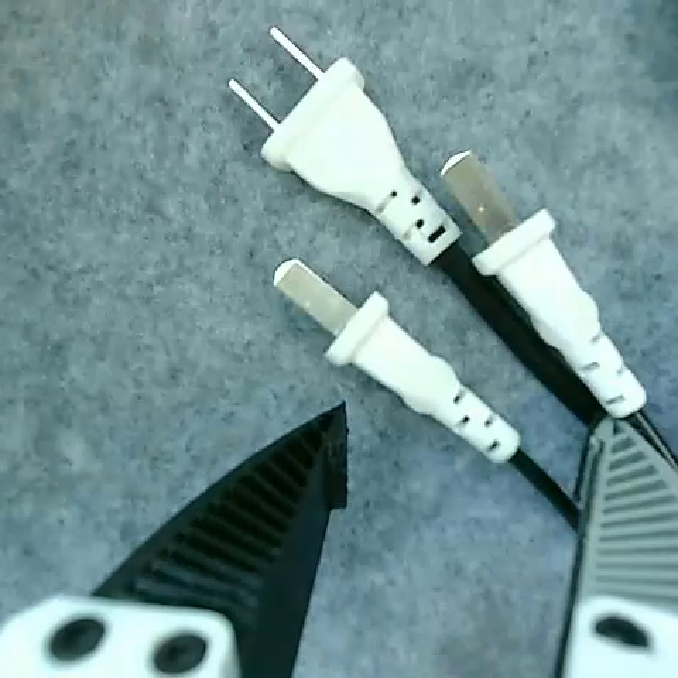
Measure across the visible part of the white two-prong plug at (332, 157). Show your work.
Physical span ≈ 1.9 cm
Edges: (301, 177), (386, 123)
Span in the image = √((386 − 301)² + (177 − 123)²) = 101 px
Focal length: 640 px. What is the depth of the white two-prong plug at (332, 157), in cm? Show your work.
Depth = focal length × physical span ÷ span in the image = 640 × 1.9 ÷ 101 = 12.0 cm
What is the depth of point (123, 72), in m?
0.136
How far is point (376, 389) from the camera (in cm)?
12.9
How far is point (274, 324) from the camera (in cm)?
13.2
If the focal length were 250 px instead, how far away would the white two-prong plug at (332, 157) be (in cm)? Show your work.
Depth = focal length × physical span ÷ span in the image = 250 × 1.9 ÷ 101 = 4.7 cm
